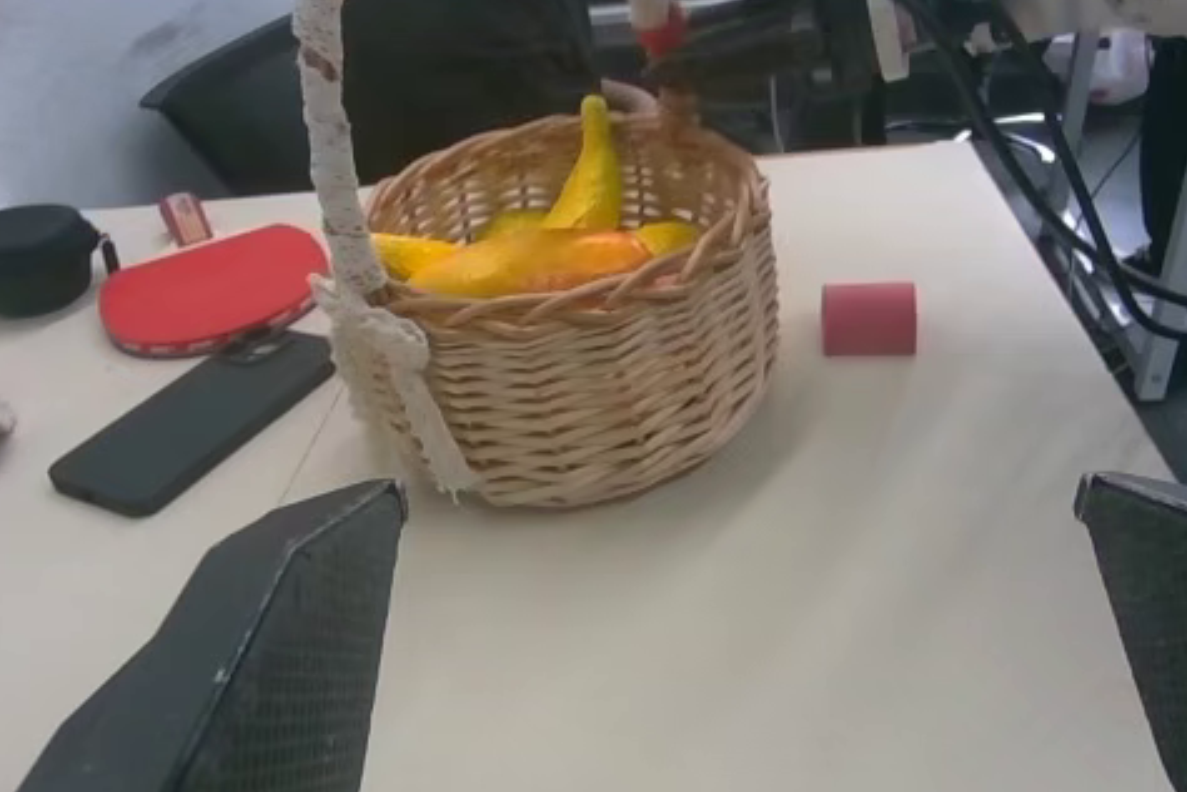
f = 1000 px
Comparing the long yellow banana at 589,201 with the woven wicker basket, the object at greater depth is the long yellow banana.
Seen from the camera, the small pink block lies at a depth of 50.4 centimeters.
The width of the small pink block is 4.6 centimeters.
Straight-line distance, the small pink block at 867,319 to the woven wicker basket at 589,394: 18.1 centimeters.
